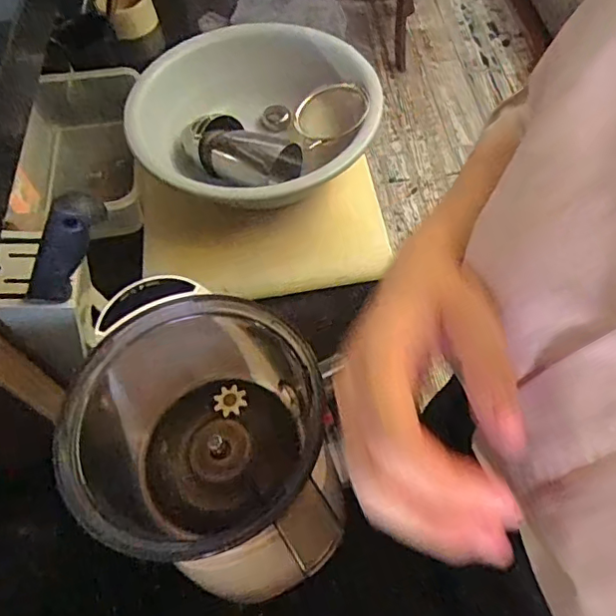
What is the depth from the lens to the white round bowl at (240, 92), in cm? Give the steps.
Edge pixels: (123, 112), (383, 112)
True size across the view ≈ 33.6 cm
Size in the image = 383 - 123 = 260 px
Focal length ≈ 560 px
Depth = focal length * true size / size in the image = 560 * 33.6 / 260 = 72.4 cm
